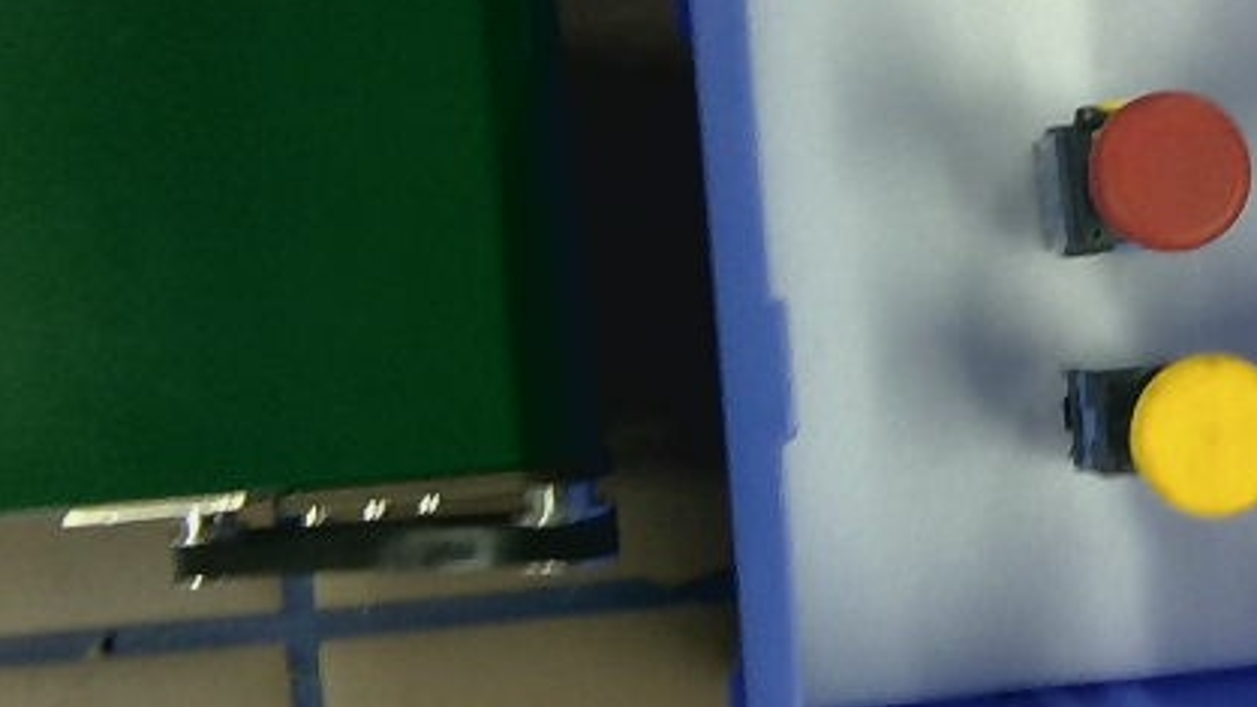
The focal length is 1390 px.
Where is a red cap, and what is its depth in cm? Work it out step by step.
Pixel: (1168, 175)
Opposite edges: (1169, 91), (1169, 251)
Apparent span = 251 − 91 = 160 px
Real span ≈ 3.7 cm
Distance from the camera = focal length × real span / apparent span = 1390 × 3.7 / 160 = 32.1 cm
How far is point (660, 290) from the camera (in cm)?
42.3
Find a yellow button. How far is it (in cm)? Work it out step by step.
Pixel: (1216, 434)
Opposite edges: (1213, 356), (1213, 515)
Apparent span = 515 − 356 = 159 px
Real span ≈ 3.7 cm
Distance from the camera = focal length × real span / apparent span = 1390 × 3.7 / 159 = 32.3 cm
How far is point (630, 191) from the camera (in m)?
0.423
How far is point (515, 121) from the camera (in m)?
0.354
